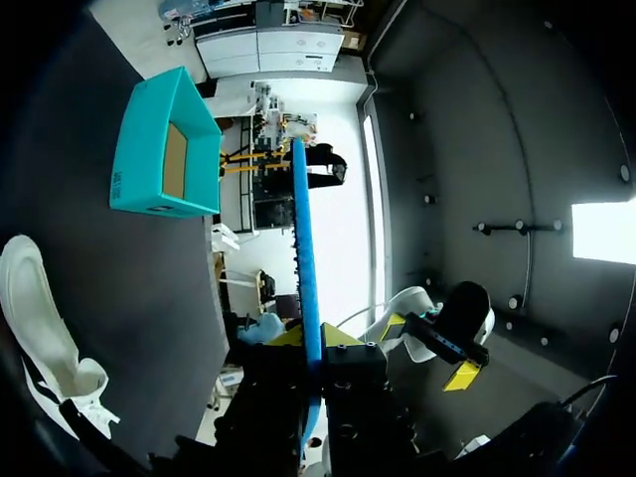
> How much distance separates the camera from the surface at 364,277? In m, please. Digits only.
3.384
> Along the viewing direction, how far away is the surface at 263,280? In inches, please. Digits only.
105.2
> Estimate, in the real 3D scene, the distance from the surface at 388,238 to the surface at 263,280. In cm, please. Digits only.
187.6
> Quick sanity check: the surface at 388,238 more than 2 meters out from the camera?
yes
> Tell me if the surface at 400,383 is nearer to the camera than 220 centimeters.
no
